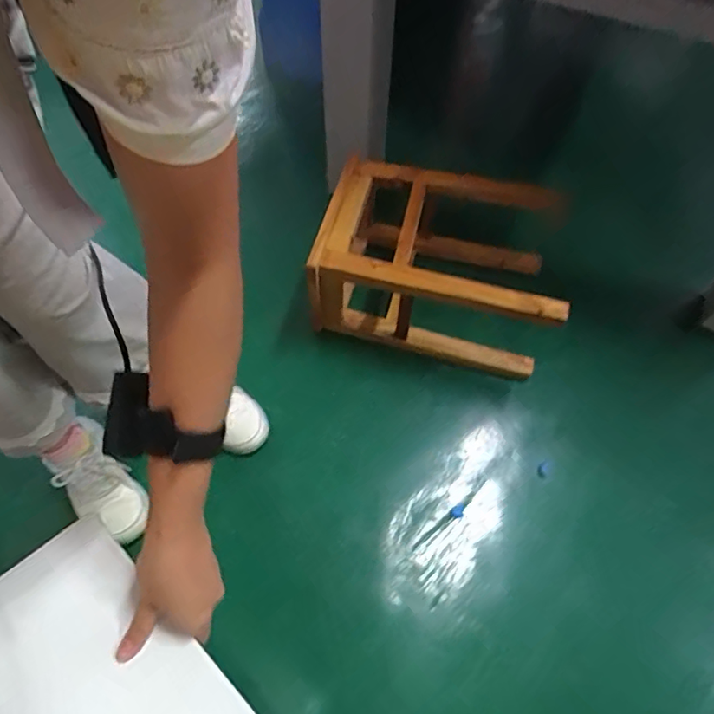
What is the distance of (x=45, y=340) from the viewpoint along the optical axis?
0.52m

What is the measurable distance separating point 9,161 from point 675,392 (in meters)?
1.30

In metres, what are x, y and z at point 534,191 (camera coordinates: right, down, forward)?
(0.392, -0.365, 1.139)

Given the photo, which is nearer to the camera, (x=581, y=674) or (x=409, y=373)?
(x=581, y=674)

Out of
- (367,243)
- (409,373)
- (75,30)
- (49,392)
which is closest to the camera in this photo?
(75,30)

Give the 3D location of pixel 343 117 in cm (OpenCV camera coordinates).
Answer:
(-2.9, -52.0, 111.7)

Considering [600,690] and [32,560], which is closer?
[32,560]

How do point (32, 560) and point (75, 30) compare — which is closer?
point (75, 30)

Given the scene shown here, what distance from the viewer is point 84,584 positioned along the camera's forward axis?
1.479ft

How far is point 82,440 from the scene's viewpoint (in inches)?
32.03

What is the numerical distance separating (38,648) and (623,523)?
1024 mm

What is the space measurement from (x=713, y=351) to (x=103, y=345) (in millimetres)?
1200

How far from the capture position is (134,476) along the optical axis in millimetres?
866

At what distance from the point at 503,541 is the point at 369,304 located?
51.7cm

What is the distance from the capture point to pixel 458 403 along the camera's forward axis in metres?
1.00

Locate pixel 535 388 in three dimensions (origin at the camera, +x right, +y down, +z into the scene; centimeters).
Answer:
(40.6, 7.2, 116.8)

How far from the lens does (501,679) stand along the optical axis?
2.558 ft

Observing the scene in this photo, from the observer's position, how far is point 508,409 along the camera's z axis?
3.303ft

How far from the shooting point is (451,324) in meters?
1.20

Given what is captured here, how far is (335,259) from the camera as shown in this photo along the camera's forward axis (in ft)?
2.98

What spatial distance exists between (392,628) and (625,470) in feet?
2.14

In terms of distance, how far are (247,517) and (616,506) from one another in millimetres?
760

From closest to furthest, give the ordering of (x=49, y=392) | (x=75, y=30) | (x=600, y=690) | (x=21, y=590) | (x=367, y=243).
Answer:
(x=75, y=30)
(x=21, y=590)
(x=49, y=392)
(x=600, y=690)
(x=367, y=243)
